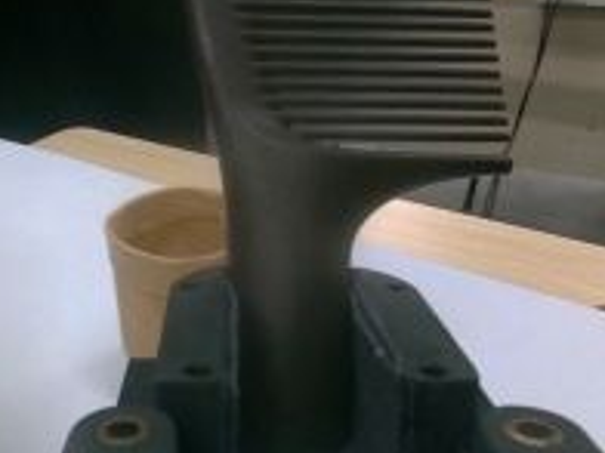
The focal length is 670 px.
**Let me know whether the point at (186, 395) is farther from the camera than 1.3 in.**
Yes.

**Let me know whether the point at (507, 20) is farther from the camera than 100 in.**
No.

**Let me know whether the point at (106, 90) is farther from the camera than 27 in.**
Yes.

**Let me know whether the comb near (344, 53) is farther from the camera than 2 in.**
Yes.

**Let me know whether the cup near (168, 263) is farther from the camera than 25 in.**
No.

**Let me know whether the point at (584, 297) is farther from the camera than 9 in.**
Yes.

